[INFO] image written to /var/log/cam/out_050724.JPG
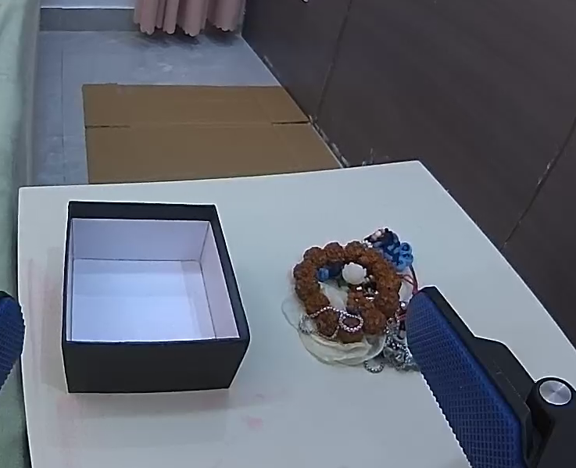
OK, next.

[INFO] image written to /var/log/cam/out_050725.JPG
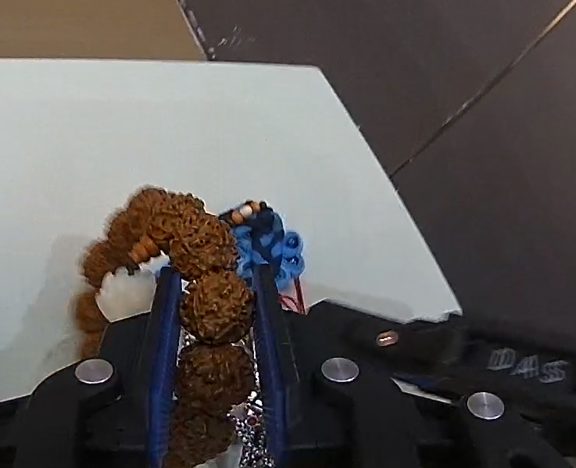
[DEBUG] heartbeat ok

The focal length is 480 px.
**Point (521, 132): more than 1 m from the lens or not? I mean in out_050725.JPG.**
No

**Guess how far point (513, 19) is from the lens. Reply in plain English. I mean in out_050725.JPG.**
It's about 0.562 m away.

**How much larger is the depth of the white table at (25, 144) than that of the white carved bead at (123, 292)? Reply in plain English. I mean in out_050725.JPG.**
Just about 0.056 m.

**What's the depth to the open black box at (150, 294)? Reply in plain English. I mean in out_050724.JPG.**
0.344 m.

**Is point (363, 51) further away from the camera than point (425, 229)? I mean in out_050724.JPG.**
Yes

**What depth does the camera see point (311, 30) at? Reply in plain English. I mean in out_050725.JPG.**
0.818 m, roughly.

